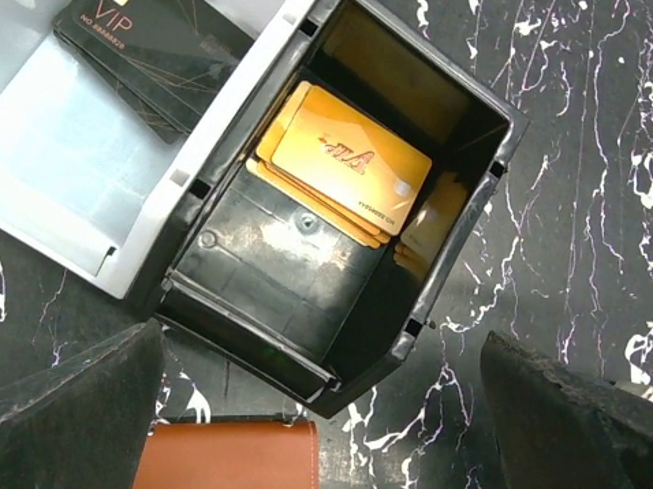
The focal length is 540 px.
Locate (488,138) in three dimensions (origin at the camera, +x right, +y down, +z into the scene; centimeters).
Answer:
(8.4, -5.5, 28.1)

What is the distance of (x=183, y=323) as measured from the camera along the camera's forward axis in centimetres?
25.5

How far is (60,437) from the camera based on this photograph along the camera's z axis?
0.091m

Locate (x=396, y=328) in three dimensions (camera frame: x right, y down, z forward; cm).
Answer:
(3.2, 3.9, 24.5)

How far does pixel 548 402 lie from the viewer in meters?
0.102

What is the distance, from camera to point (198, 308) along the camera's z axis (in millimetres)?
251

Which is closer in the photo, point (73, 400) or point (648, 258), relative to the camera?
point (73, 400)

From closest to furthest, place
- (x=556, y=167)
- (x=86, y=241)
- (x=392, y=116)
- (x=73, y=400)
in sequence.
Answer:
(x=73, y=400) < (x=86, y=241) < (x=392, y=116) < (x=556, y=167)

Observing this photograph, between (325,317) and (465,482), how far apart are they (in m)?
0.136

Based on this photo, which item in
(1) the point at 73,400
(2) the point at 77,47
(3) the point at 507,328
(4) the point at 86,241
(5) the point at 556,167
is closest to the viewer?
(1) the point at 73,400

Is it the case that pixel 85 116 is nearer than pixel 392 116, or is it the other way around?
pixel 85 116

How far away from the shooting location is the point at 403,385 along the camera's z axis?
12.58 inches

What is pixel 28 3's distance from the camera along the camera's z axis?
0.254 m

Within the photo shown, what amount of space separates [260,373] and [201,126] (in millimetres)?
121

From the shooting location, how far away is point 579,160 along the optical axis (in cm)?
37.4

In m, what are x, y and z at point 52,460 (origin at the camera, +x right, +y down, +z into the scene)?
(-0.046, 0.037, 0.088)

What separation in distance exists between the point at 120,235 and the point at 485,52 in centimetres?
26.1

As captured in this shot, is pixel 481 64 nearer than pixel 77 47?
No

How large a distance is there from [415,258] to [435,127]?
83 millimetres

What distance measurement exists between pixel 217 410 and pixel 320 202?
0.129 m

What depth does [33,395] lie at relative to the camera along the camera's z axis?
0.297ft

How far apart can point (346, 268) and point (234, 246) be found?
67mm

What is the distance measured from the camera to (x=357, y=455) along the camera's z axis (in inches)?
12.09
